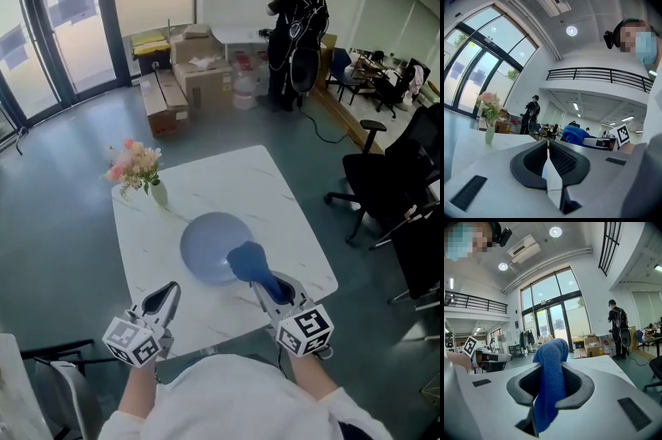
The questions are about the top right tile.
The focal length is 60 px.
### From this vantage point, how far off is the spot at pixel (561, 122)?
635.3 cm.

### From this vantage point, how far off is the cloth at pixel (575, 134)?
21.1 cm.

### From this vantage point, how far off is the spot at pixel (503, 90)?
207.9 cm.

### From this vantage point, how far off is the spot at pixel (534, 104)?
200.4 cm.

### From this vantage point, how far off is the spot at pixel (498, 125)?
135.6 cm.

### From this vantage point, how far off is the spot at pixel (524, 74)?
241.0 cm.

